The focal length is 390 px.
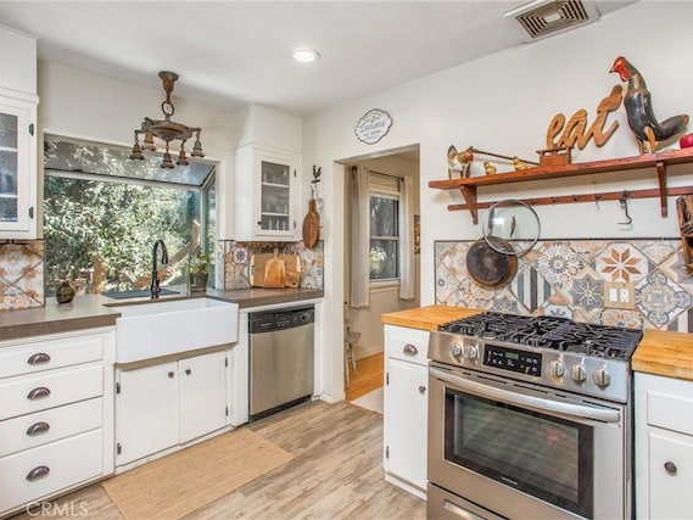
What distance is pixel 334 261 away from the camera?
3333 millimetres

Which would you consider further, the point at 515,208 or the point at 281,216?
the point at 281,216

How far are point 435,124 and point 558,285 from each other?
1.30 meters

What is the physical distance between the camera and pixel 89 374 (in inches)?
85.2

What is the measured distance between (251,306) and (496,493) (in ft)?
6.49

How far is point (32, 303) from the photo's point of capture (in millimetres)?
2464

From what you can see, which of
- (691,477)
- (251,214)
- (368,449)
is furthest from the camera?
(251,214)

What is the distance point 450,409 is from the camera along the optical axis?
179cm

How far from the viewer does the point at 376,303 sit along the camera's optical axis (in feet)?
16.0

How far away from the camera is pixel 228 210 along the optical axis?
3424mm

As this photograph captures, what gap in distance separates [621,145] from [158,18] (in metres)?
2.40

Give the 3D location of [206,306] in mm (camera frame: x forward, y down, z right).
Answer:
(3035, 359, -1081)

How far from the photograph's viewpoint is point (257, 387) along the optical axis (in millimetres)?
2940

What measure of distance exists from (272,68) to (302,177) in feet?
3.67

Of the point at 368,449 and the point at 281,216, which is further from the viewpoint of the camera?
the point at 281,216

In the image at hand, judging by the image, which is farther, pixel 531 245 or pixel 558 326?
pixel 531 245

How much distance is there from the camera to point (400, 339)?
210 centimetres

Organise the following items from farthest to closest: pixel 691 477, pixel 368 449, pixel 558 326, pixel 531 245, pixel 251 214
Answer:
pixel 251 214 > pixel 368 449 > pixel 531 245 > pixel 558 326 > pixel 691 477

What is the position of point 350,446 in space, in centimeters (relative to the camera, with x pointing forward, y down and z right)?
(260, 126, 3)

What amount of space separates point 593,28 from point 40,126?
10.7 feet

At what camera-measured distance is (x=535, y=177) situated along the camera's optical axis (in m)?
2.02

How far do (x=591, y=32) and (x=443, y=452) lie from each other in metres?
2.23

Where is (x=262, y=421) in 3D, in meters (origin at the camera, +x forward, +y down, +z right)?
(2.97, 1.23, -0.64)
